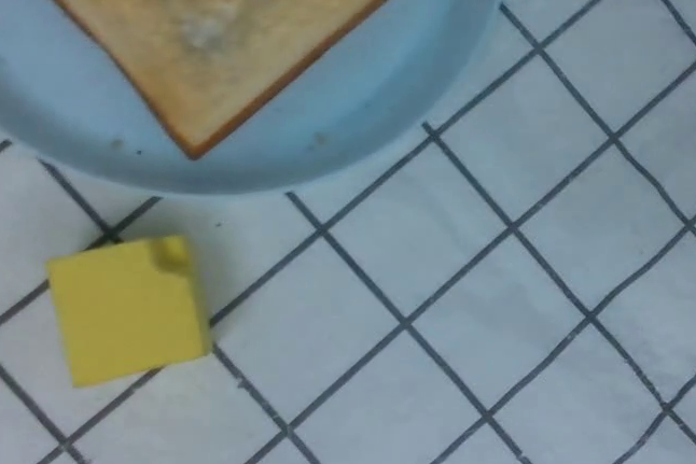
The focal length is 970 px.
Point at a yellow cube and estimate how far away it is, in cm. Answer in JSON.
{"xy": [126, 311], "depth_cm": 26.3}
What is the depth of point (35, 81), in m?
0.294
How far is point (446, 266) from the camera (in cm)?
31.6
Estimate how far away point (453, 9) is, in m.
0.321
